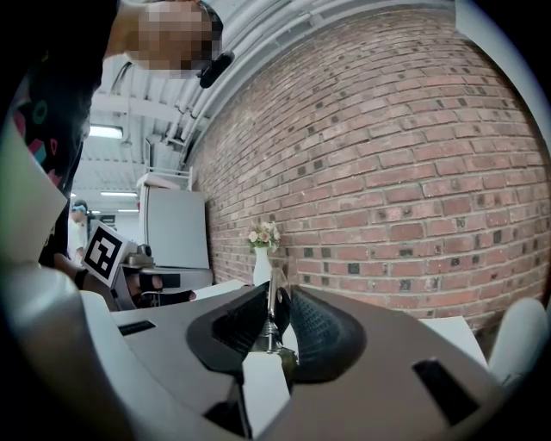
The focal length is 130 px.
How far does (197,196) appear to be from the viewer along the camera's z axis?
1139 millimetres

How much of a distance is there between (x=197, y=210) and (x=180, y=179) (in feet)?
2.72

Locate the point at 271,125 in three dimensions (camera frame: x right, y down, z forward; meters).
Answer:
(-0.039, -0.588, 0.693)

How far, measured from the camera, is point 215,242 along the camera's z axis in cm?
117.0

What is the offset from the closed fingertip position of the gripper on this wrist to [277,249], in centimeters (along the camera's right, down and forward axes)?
(0.5, 9.4, 55.7)

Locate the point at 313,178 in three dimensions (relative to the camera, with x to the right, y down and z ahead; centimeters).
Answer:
(15.3, -18.1, 53.1)

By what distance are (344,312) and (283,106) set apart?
934 millimetres

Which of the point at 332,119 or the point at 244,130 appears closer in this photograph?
the point at 332,119

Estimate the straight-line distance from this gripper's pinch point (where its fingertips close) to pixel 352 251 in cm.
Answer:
43.1

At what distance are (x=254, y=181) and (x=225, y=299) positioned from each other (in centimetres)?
77.8

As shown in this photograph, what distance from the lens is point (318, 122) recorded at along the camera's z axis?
19.69 inches

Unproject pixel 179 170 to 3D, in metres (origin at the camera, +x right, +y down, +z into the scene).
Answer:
(-2.056, -1.063, 2.233)

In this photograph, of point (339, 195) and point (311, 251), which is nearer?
point (339, 195)

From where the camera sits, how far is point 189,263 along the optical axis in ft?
3.32

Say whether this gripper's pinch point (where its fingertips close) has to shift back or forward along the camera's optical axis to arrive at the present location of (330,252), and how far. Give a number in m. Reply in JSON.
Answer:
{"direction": "forward", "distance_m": 0.380}

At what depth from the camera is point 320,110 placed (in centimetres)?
49.0

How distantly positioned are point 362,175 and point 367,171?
0.02 metres

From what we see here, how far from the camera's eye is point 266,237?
1.794 feet

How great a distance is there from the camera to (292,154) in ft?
1.97

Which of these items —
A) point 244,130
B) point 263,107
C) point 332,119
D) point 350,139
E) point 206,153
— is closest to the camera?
point 350,139

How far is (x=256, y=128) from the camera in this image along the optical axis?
78.1cm

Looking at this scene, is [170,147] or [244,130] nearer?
[244,130]

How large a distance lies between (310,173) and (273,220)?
0.30 meters

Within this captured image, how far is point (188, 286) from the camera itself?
15.5 centimetres

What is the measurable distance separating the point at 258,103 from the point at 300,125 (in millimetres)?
525

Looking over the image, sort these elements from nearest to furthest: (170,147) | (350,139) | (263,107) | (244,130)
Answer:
(350,139)
(263,107)
(244,130)
(170,147)

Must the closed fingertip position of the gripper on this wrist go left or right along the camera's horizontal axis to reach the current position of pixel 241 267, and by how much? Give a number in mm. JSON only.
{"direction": "left", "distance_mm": 255}
